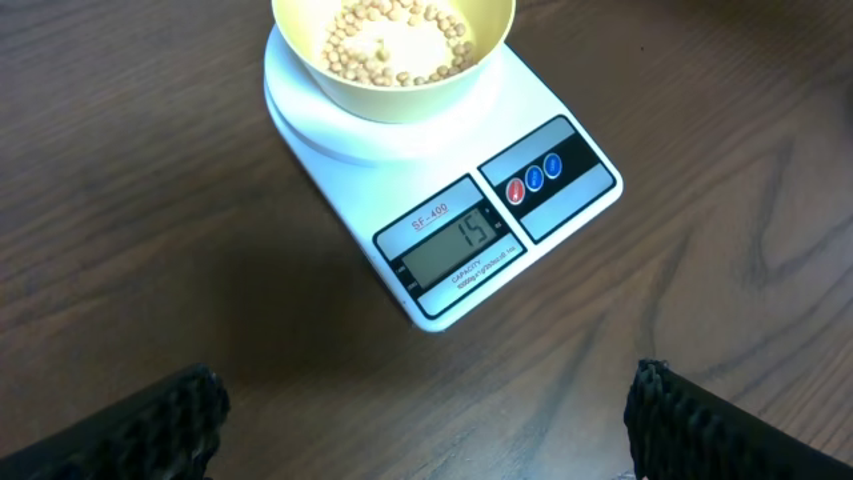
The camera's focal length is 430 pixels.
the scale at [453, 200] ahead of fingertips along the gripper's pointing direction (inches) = 6.2
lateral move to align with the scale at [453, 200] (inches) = 0.6 to the right
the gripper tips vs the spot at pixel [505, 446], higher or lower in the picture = higher
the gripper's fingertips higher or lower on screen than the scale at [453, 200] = lower
